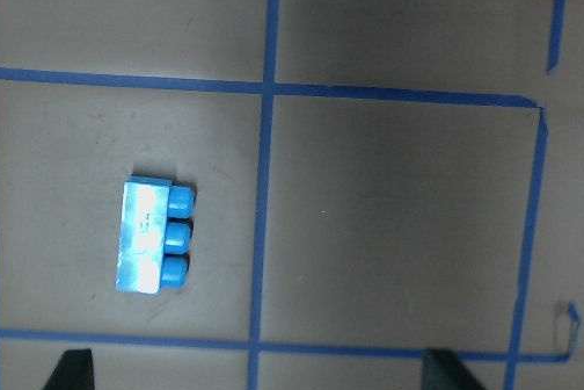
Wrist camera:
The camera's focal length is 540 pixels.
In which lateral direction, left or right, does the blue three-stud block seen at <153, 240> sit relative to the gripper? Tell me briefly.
For the blue three-stud block seen at <153, 240>, it's left.
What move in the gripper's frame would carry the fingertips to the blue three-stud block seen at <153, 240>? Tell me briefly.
Shift 7.0 centimetres left, 3.9 centimetres down and 28.6 centimetres forward.
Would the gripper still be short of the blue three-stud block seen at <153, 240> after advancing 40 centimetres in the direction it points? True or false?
False
